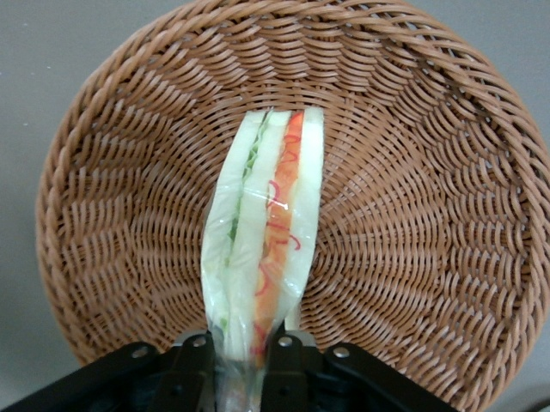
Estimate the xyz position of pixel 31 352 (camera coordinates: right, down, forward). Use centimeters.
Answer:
(-20.4, 11.8, 27.6)

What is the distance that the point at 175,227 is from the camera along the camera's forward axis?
231 millimetres

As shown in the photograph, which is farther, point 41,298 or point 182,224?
point 41,298

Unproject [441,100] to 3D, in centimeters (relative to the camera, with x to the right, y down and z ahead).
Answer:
(8.8, -5.9, 17.8)

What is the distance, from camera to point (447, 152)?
19.9 cm

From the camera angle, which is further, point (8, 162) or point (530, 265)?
point (8, 162)

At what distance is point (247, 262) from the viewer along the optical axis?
139 millimetres

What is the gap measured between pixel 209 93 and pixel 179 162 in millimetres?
49

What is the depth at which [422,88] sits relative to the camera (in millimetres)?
179

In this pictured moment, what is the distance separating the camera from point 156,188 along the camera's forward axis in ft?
0.75

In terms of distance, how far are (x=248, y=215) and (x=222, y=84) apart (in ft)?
0.33

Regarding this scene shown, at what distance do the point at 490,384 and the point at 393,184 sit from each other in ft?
0.42

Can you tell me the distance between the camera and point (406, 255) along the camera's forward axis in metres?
0.22

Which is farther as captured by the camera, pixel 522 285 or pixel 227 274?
pixel 522 285

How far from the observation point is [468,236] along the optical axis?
8.25 inches

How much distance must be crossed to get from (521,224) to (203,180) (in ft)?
0.62

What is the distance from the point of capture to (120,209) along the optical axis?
0.739 ft

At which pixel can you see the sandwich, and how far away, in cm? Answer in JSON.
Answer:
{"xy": [264, 248], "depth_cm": 14.2}
